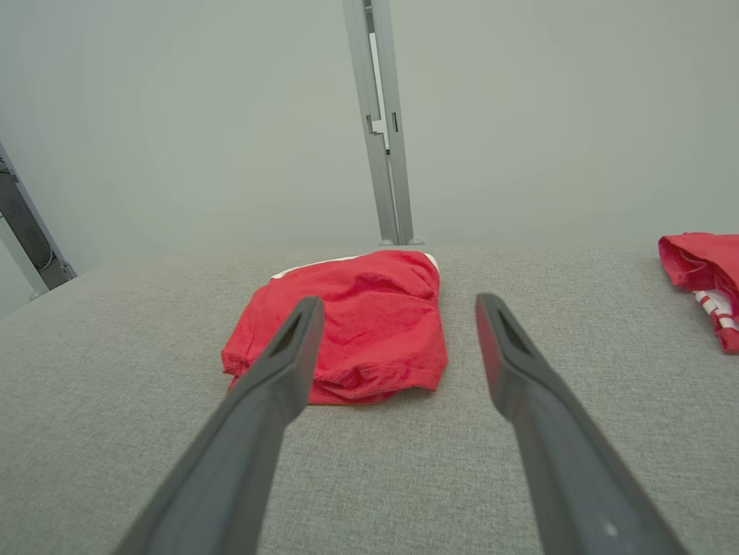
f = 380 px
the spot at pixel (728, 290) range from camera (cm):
26.8
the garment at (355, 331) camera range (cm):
29.2
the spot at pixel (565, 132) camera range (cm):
65.7
